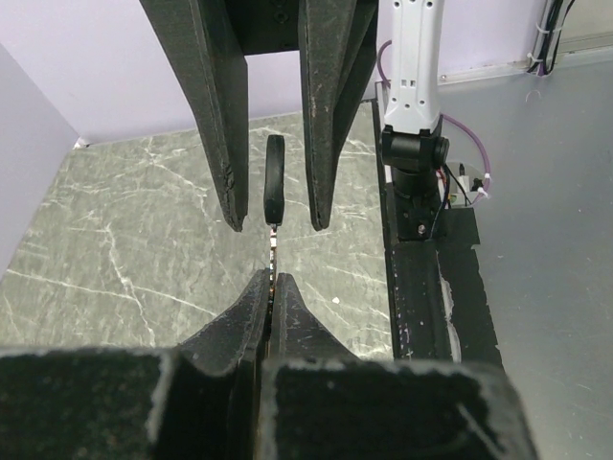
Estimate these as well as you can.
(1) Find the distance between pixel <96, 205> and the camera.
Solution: 0.817 metres
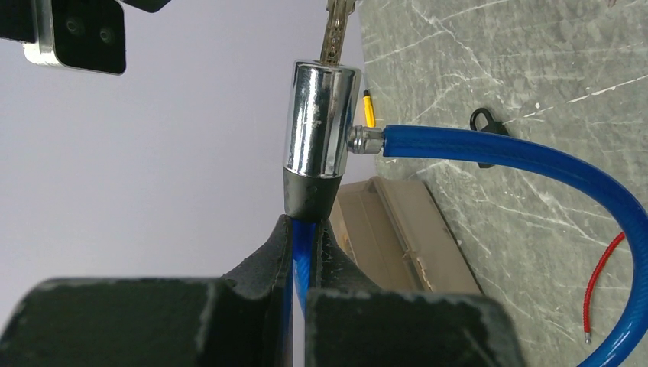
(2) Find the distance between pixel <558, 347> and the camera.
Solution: 0.422 metres
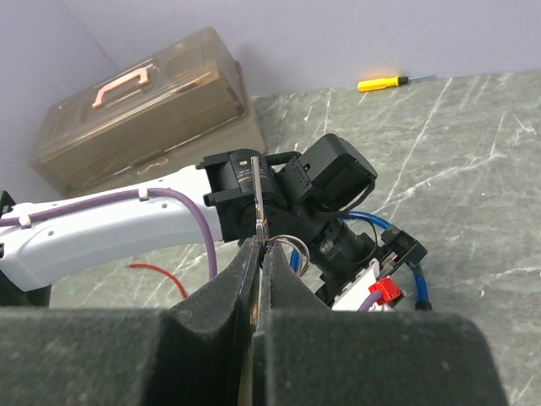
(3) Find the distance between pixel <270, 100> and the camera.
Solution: 0.866 metres
